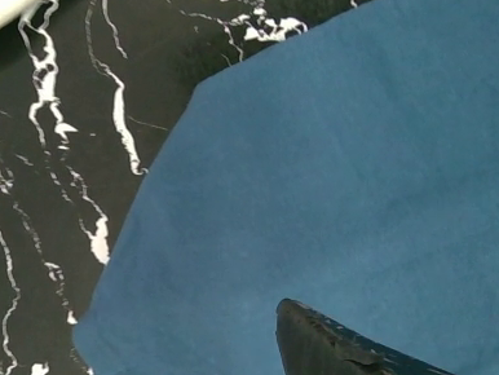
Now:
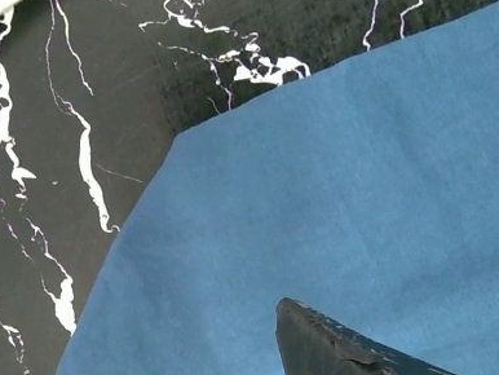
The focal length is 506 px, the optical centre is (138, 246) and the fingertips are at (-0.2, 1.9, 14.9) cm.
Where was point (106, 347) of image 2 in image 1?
[136, 270]
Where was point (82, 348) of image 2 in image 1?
[115, 273]
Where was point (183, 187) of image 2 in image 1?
[202, 131]
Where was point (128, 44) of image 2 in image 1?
[156, 14]
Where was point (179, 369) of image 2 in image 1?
[198, 286]
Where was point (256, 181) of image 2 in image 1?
[263, 122]
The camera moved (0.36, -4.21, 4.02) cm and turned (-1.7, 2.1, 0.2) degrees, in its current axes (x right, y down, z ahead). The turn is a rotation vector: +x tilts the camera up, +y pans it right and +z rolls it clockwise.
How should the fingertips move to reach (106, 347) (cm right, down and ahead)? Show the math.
Same point in image 1: (136, 270)
Lens distortion: small
With the camera's turn undone = (136, 270) rotated by (1.7, -2.1, -0.2) degrees = (118, 255)
Disparity in y = 255 - 347 = -92 px
Pixels from centre = 255 - 246 = 9 px
Depth = (focal length × move down - pixels from centre × move ahead) / disparity = (506 × (-4.21) - 9 × 4.02) / (-92) = (-2130.26 - 36.18) / (-92) = -2166.44 / (-92) = 23.5 cm
Right of the camera = (x - centre x) × depth / focal length = (106 - 138) × 23.5 / 506 = -1.5 cm
Down from the camera = (y - centre y) × depth / focal length = (347 - 246) × 23.5 / 506 = 4.7 cm
From the fingertips = (right, down, depth) - fingertips = (-1.5, 4.7, 23.5) - (-0.2, 1.9, 14.9) = (-1.3, 2.8, 8.6) cm
Would the fingertips close on that exact spot? no
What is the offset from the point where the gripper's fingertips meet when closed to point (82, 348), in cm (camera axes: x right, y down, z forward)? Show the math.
Same point in image 1: (115, 273)
Lens distortion: small
With the camera's turn undone = (115, 273) rotated by (1.7, -2.1, -0.2) degrees = (96, 258)
Disparity in y = 258 - 348 = -90 px
Pixels from centre = 258 - 246 = 12 px
Depth = (focal length × move down - pixels from centre × move ahead) / disparity = (506 × (-4.21) - 12 × 4.02) / (-90) = (-2130.26 - 48.24) / (-90) = -2178.5 / (-90) = 24.2 cm
Right of the camera = (x - centre x) × depth / focal length = (82 - 138) × 24.2 / 506 = -2.7 cm
Down from the camera = (y - centre y) × depth / focal length = (348 - 246) × 24.2 / 506 = 4.9 cm
From the fingertips = (right, down, depth) - fingertips = (-2.7, 4.9, 24.2) - (-0.2, 1.9, 14.9) = (-2.5, 3.0, 9.3) cm
Would the fingertips close on that exact spot? no
